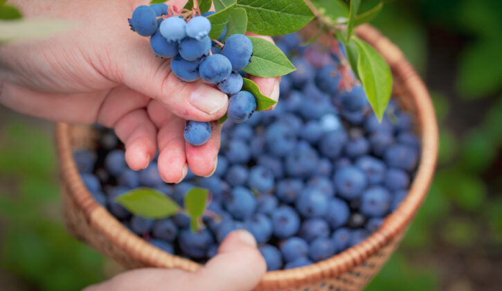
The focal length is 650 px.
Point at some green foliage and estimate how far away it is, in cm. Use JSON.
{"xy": [148, 203], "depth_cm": 34.1}
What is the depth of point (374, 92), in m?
0.307
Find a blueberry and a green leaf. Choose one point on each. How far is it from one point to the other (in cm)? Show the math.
Blueberry: at (238, 50), depth ≈ 25.7 cm
Green leaf: at (374, 77), depth ≈ 30.9 cm
Gap across the image ≈ 6.4 cm
Depth gap = 30.9 - 25.7 = 5.2 cm
Straight-line distance = sqrt(gap across the image^2 + depth gap^2) = sqrt(6.4^2 + 5.2^2) = 8.2 cm
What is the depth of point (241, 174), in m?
0.397
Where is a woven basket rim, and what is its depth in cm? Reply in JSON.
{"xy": [316, 268], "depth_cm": 34.4}
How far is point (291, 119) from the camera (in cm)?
41.9
